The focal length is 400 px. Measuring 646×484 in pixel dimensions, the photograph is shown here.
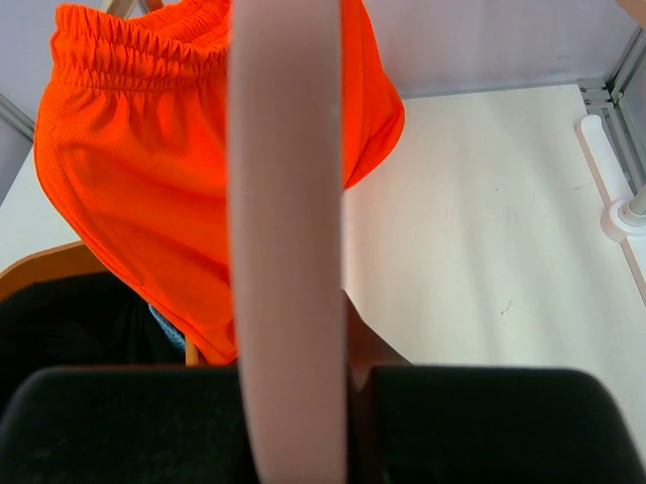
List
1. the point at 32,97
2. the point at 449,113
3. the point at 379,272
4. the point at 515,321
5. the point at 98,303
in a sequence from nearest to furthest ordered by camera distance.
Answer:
the point at 98,303 → the point at 515,321 → the point at 379,272 → the point at 449,113 → the point at 32,97

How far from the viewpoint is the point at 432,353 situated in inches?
20.04

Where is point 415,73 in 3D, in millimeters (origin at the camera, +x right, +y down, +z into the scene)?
(157, -308, 697)

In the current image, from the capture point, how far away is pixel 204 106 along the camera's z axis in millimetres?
320

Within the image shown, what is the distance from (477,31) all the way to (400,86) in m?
0.15

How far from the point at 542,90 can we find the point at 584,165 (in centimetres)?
17.1

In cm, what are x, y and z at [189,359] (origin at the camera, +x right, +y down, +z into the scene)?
(-13.6, 11.1, 38.7)

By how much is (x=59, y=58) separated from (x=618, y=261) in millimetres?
634

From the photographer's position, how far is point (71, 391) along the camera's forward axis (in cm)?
3.3

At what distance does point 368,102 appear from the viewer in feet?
1.96

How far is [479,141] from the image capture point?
65.2cm

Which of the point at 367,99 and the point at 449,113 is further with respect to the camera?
the point at 449,113

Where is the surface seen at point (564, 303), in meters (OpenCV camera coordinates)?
(0.309, 0.074, 0.509)

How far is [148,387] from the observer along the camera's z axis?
0.03m

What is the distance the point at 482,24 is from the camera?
611 mm

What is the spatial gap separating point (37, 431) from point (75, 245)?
535 mm

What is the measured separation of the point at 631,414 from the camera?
1.448ft

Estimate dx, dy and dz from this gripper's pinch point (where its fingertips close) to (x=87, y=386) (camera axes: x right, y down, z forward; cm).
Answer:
(-1.9, -0.7, -11.6)

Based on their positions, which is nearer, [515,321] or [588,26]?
[515,321]

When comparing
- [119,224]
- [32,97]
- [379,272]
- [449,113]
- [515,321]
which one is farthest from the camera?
[32,97]

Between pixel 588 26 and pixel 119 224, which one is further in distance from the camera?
pixel 588 26

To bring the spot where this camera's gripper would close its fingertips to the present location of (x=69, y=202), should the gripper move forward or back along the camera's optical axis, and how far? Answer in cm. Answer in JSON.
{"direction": "forward", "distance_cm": 10.6}

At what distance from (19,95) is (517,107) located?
3.158 ft

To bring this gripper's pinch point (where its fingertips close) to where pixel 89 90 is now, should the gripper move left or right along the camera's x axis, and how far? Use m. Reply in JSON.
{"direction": "left", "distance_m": 0.144}

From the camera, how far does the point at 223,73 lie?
30.7cm

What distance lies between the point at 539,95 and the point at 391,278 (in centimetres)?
42.8

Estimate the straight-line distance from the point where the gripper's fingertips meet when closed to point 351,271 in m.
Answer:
0.43
